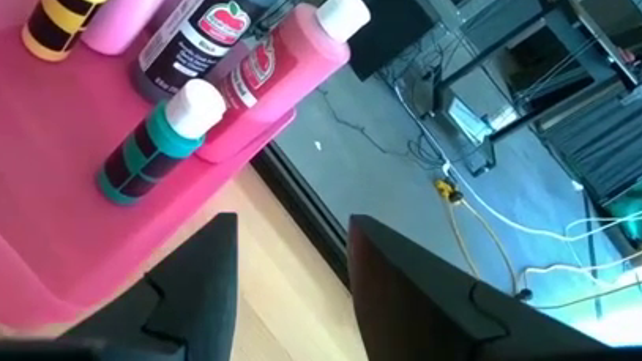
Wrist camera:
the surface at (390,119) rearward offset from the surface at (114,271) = 2.54 metres
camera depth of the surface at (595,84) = 2.95 metres
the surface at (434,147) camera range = 2.98 metres
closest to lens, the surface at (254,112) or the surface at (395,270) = the surface at (395,270)
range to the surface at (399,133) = 2.83 metres
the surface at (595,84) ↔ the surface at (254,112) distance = 3.04 metres
